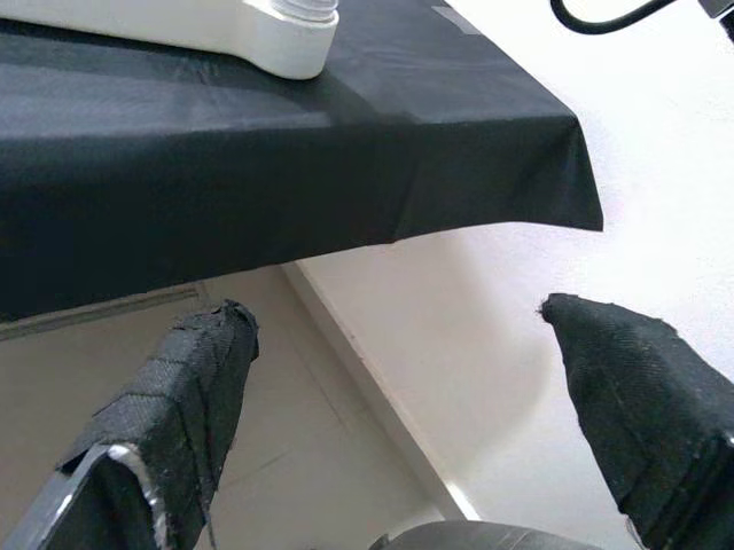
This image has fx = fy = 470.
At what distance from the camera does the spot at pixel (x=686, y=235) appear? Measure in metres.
~0.464 metres.

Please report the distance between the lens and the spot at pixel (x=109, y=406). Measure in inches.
~2.6 inches.

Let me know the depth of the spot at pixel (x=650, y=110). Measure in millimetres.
~458 millimetres.

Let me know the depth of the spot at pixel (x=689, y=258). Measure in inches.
~18.4 inches.

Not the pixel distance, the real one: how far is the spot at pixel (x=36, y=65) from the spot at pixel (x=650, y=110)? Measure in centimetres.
~51.1 centimetres.

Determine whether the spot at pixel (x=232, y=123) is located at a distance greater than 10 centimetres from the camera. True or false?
True.

